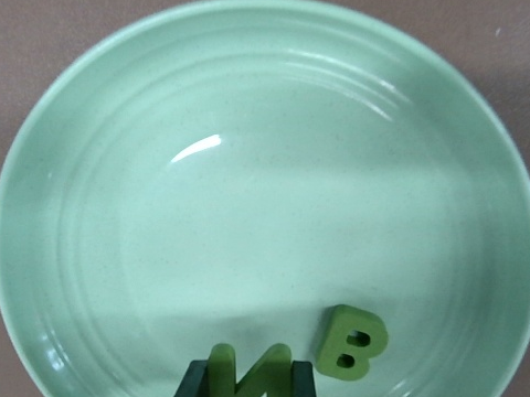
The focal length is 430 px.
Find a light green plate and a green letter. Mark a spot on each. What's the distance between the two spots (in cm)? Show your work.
Light green plate: pixel (248, 163), depth ≈ 16.3 cm
Green letter: pixel (357, 334), depth ≈ 18.2 cm
Difference in the image plane ≈ 8.3 cm
Depth difference = 18.2 − 16.3 = 1.9 cm
Straight-line distance = √(difference in the image plane² + depth difference²) = √(8.3² + 1.9²) = 8.5 cm
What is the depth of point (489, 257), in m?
0.16
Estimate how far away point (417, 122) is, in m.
0.15
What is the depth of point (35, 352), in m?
0.17
